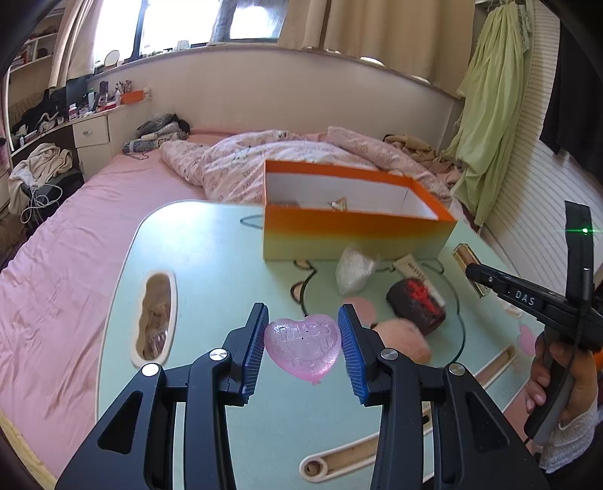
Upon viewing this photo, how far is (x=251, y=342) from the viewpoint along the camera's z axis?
0.088 m

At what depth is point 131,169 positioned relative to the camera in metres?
0.849

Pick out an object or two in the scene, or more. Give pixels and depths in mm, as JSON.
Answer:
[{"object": "pink translucent heart", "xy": [302, 346], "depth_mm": 103}, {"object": "white crumpled bag", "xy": [352, 270], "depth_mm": 213}, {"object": "mint-green table", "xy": [211, 245], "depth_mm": 252}, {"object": "peach plush", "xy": [401, 339], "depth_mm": 157}, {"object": "orange box", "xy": [354, 226], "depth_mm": 229}, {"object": "red character", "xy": [417, 303], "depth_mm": 194}]

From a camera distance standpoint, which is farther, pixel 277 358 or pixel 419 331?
pixel 419 331

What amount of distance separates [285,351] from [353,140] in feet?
1.924

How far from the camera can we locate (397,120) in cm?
109.5

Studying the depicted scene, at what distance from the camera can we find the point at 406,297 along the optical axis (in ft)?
0.662

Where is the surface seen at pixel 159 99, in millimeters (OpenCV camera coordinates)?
(-909, -977, 1032)

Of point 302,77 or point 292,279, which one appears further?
point 302,77

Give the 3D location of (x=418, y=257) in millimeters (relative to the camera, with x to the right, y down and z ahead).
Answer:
(158, 7, 284)

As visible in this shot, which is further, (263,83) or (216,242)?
(263,83)

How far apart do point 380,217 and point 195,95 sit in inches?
55.92

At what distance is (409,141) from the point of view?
3.206 ft

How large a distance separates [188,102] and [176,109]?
9.7 cm

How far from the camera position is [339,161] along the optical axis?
515 mm

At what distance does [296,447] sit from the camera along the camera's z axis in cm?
11.6

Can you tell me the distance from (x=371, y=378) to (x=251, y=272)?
0.180m

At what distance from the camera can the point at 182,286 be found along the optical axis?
0.669ft
